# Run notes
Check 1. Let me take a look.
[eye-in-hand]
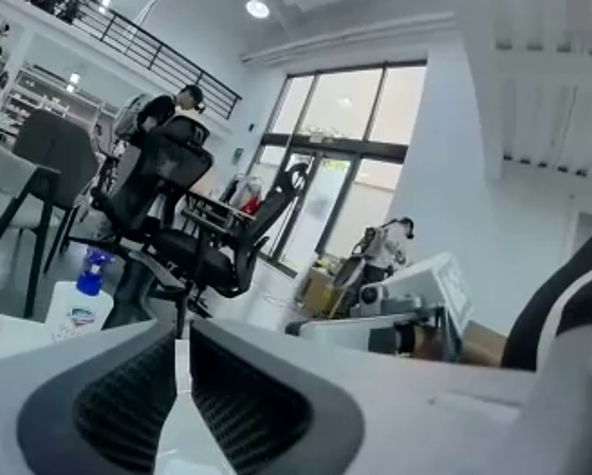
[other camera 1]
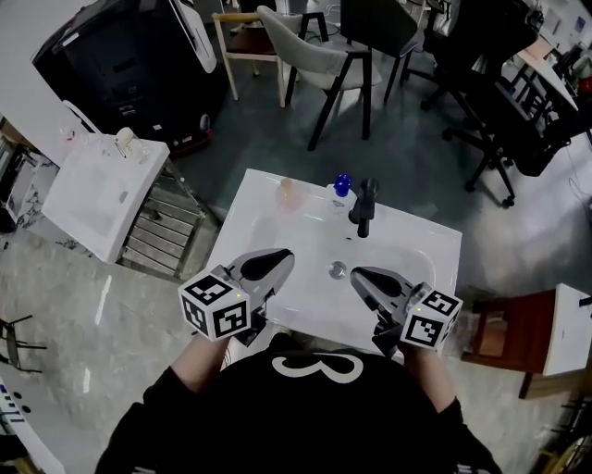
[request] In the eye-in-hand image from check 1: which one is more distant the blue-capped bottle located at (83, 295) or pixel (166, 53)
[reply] pixel (166, 53)
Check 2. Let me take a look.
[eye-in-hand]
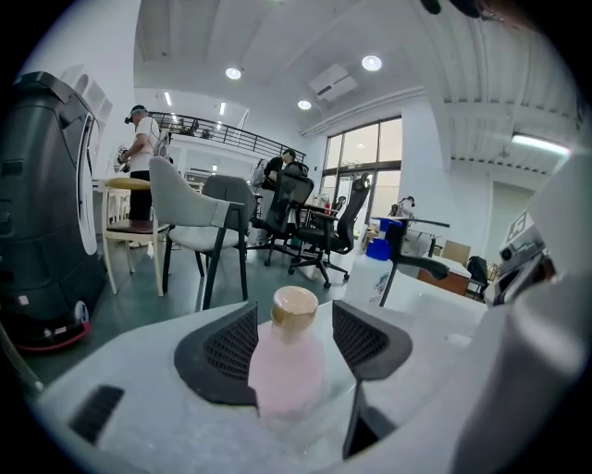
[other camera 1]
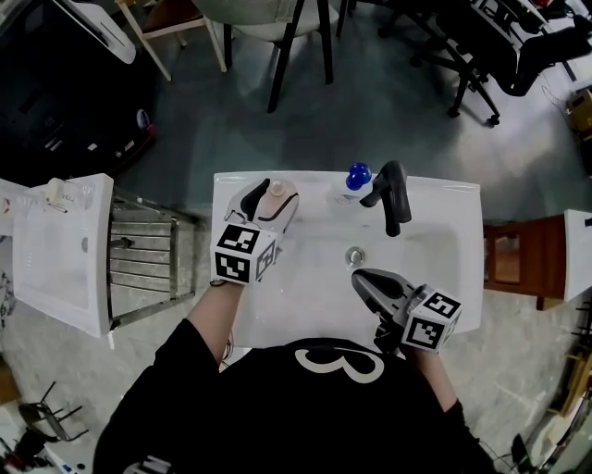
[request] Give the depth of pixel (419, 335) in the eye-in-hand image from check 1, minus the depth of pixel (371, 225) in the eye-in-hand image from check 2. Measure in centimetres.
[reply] -402
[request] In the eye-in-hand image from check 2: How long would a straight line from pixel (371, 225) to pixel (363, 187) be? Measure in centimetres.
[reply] 348
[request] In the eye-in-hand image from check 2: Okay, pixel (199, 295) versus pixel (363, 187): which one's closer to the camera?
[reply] pixel (199, 295)
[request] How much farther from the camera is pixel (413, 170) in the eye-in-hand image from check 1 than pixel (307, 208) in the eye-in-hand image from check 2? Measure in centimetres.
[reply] 217
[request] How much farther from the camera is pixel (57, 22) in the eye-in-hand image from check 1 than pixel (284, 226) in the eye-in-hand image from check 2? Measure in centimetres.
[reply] 127
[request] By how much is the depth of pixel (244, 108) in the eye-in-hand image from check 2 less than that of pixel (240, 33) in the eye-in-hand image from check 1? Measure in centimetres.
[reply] 125
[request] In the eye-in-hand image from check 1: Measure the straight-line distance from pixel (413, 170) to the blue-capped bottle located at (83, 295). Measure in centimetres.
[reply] 443
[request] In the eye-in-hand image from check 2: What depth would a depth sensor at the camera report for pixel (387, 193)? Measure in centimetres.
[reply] 384
